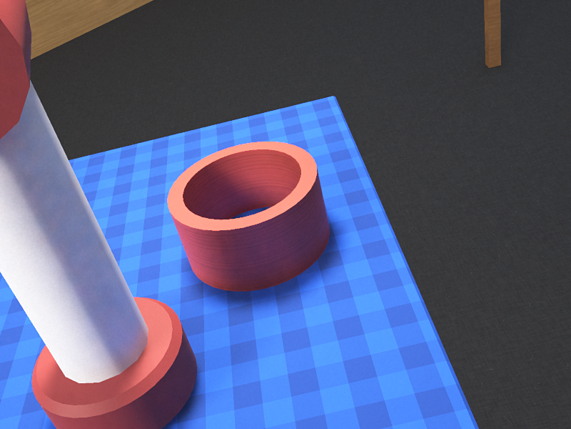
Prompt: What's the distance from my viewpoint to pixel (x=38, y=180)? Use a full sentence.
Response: The image puts pixel (x=38, y=180) at a depth of 250 millimeters.

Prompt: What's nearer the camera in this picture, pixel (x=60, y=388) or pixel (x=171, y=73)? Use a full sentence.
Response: From the camera's viewpoint, the closer of pixel (x=60, y=388) and pixel (x=171, y=73) is pixel (x=60, y=388).

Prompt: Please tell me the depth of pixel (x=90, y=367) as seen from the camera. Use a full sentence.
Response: From the viewpoint of this photo, pixel (x=90, y=367) is 301 millimeters away.

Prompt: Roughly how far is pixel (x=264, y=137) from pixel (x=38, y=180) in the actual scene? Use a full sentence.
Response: From pixel (x=264, y=137) to pixel (x=38, y=180) it is 306 millimeters.

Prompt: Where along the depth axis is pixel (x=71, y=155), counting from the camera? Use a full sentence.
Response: The distance from the camera to pixel (x=71, y=155) is 2345 millimeters.

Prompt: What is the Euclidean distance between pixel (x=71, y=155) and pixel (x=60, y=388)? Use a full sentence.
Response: The straight-line distance between pixel (x=71, y=155) and pixel (x=60, y=388) is 2166 millimeters.

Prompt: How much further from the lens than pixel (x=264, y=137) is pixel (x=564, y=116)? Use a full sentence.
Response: The depth gap between pixel (x=264, y=137) and the farther pixel (x=564, y=116) is 1343 millimeters.

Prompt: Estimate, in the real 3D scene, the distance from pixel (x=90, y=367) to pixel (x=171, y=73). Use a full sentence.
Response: The distance from pixel (x=90, y=367) to pixel (x=171, y=73) is 2613 millimeters.

